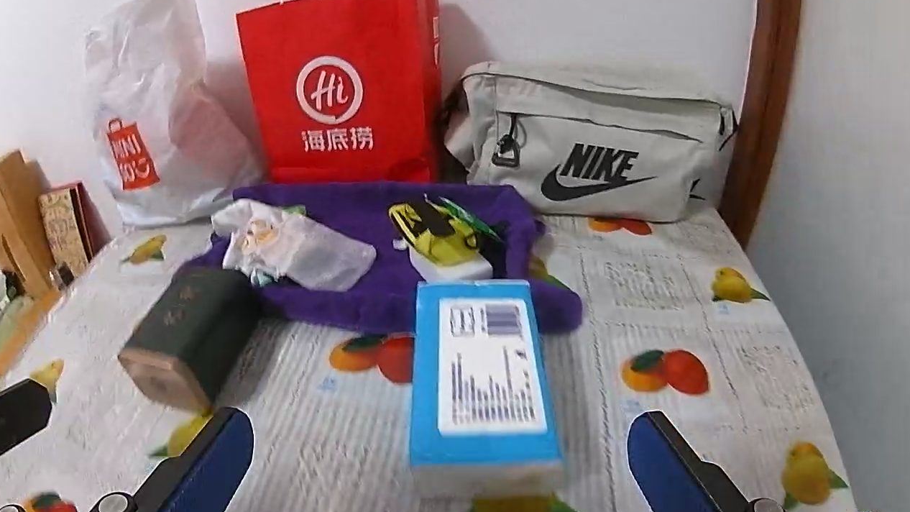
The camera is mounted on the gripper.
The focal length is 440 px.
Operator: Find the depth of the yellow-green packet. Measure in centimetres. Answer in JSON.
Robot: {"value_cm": 40.2}
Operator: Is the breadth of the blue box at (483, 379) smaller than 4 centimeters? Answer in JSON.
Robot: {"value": false}
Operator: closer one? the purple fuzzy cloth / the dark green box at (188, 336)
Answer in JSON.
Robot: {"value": "dark green box"}
